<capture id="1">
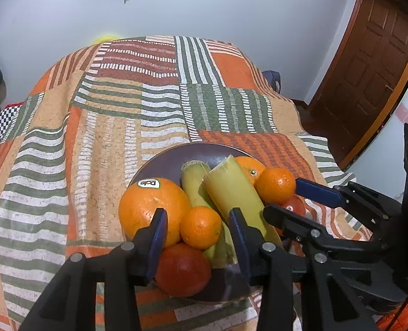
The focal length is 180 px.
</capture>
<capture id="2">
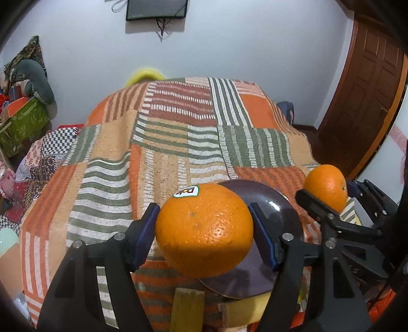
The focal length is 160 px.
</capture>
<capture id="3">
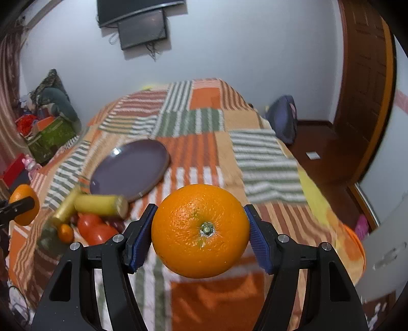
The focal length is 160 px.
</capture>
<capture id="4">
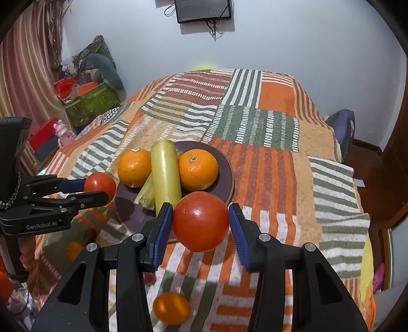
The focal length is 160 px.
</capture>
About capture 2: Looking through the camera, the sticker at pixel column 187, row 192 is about 10.0 cm away.
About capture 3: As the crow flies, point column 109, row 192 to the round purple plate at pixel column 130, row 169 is 7.1 cm.
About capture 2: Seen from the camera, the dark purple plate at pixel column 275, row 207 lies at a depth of 23.7 cm.
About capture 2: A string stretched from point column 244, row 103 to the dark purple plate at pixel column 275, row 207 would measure 35.9 cm.
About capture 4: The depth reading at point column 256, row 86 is 43.8 cm.
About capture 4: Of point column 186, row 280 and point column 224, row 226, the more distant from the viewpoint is point column 186, row 280.
